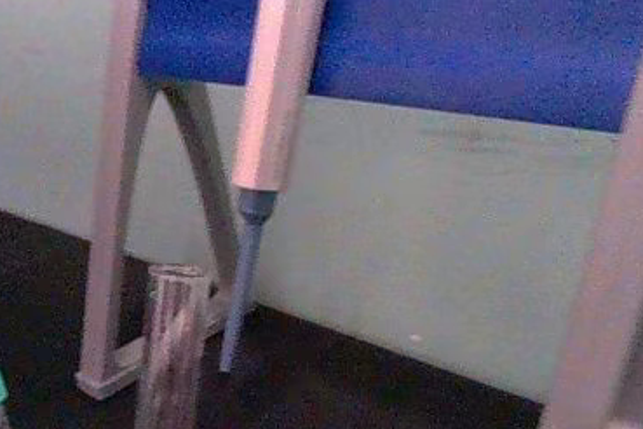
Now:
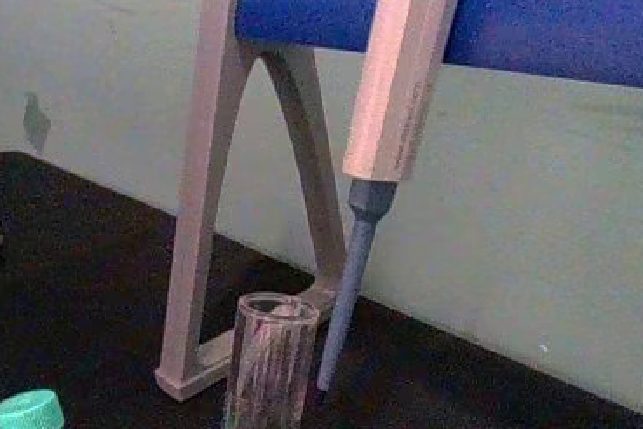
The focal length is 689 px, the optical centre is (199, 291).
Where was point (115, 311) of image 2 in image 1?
[34, 326]
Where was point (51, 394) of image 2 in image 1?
out of view
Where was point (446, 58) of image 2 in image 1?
[312, 91]
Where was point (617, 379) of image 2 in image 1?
[472, 359]
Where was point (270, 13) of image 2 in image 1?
[168, 54]
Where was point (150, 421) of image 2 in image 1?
[73, 419]
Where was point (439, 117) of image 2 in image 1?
[317, 143]
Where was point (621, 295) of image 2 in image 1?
[469, 287]
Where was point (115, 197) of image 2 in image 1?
[28, 225]
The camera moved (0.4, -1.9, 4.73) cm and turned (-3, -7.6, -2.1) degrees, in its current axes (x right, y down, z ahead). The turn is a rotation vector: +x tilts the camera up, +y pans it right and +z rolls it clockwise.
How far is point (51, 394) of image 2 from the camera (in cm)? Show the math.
Same point in image 1: out of view, so can't triangulate
Depth ≈ 22.6 cm
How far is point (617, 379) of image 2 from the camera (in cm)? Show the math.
Same point in image 1: (472, 359)
Lens distortion: small
With the camera's turn undone = (472, 359) rotated by (3, 7.6, 2.1) degrees = (581, 338)
Shift in y = 338 − 379 = -41 px
Pixels from centre = 338 − 291 = 47 px
Depth = (focal length × move down − pixels from centre × move ahead) ÷ shift = (689 × (-1.9) − 47 × 4.73) ÷ (-41) = (-1309.1 − 222.31) ÷ (-41) = -1531.41 ÷ (-41) = 37.4 cm
